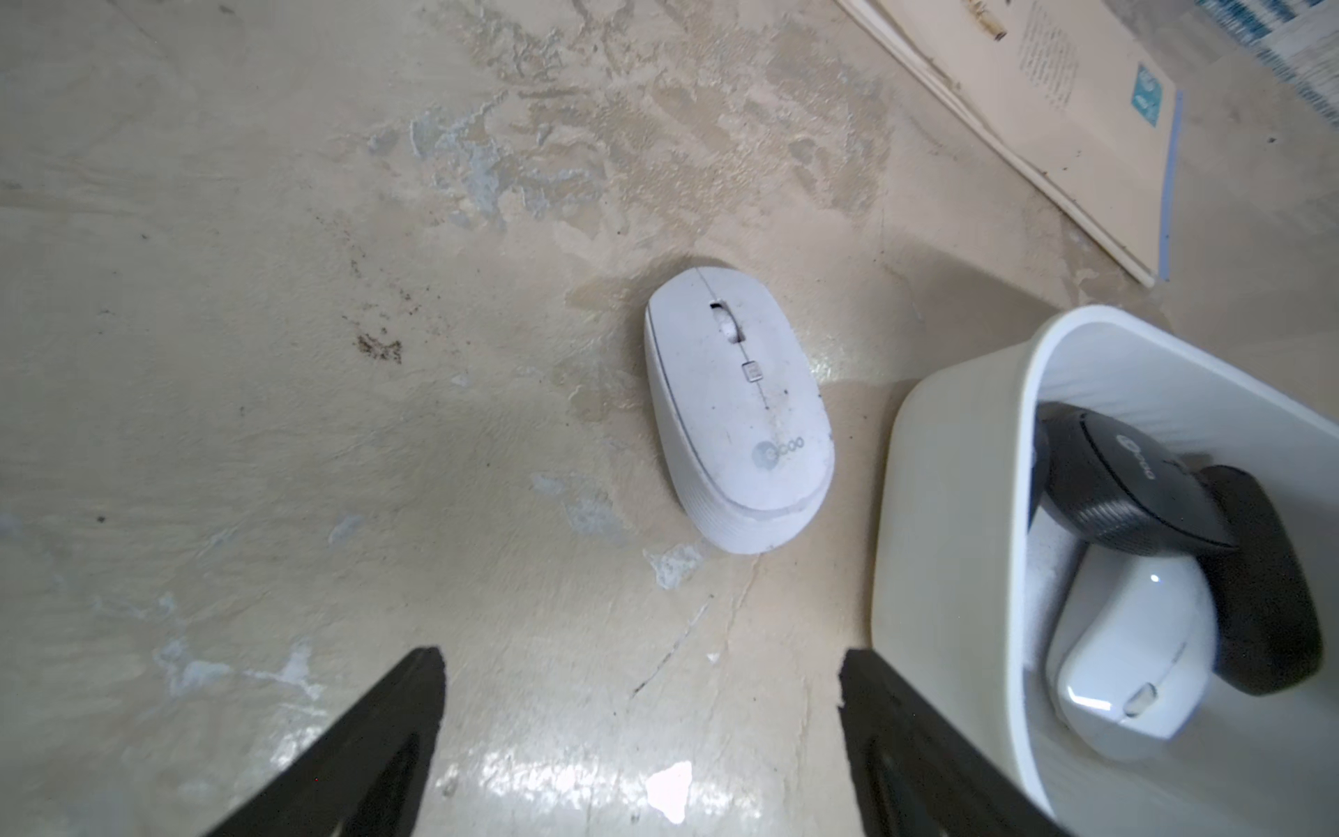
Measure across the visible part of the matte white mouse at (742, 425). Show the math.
Physical size ≈ 9.7 cm
Endpoints: (691, 268), (781, 545)
Size in the image = √((781 − 691)² + (545 − 268)²) = 291 px
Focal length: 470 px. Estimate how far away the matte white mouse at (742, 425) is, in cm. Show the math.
Distance = focal length × physical size / size in the image = 470 × 9.7 / 291 = 15.7 cm
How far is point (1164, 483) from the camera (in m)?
0.191
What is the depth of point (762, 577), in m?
0.178
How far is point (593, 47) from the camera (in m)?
0.184
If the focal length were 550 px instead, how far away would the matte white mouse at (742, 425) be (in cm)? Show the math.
Distance = focal length × physical size / size in the image = 550 × 9.7 / 291 = 18.3 cm
